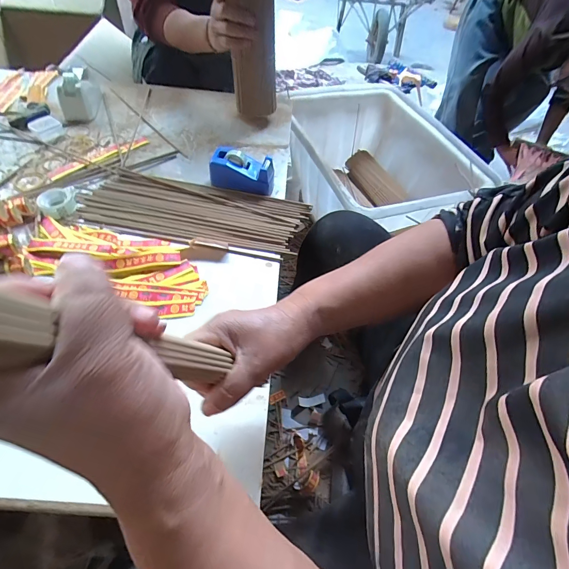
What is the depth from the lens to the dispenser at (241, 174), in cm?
54.5
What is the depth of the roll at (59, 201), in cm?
49.3
